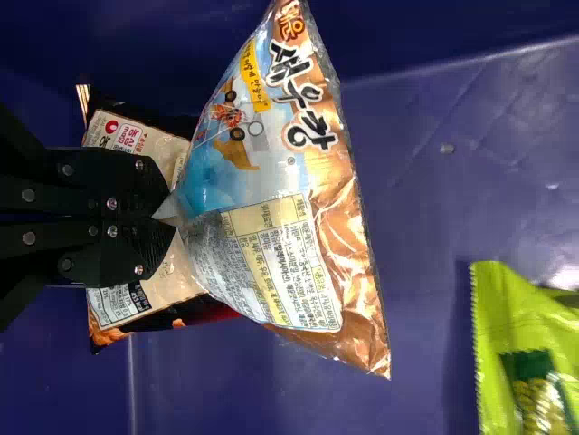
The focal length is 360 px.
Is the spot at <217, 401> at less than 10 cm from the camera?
No
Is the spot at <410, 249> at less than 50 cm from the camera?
Yes
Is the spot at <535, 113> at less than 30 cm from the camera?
Yes
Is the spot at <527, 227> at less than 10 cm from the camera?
No
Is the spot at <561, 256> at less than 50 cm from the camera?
Yes
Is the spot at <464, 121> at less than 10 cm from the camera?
No
